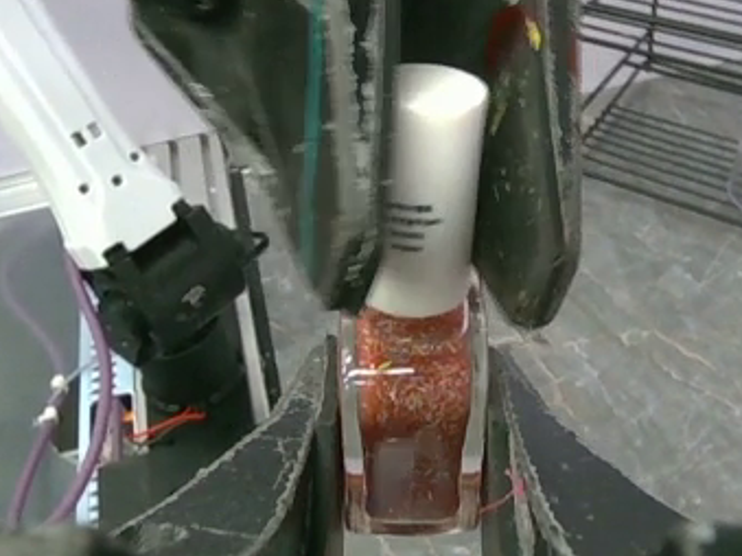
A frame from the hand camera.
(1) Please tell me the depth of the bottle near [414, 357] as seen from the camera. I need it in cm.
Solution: The bottle near [414, 357] sits about 11.2 cm away.
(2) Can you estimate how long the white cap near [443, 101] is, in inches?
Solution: close to 1.3 in
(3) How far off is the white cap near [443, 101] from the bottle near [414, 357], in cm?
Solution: It comes to 3.4 cm.
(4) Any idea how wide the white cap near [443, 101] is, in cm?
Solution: It measures about 1.1 cm.
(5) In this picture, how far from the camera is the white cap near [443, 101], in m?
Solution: Around 0.101 m.
